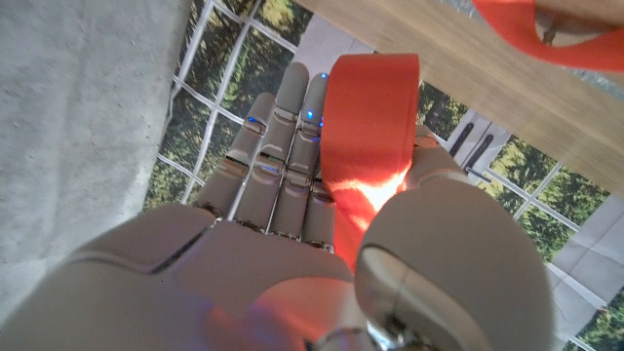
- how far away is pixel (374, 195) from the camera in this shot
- ~10.1 cm
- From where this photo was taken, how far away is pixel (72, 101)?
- ~45.2 cm
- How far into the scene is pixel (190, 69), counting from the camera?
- ~55.2 cm
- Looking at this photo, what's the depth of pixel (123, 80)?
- ~52.0 cm
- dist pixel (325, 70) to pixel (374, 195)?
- ~45.9 cm
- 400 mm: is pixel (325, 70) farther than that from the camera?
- Yes
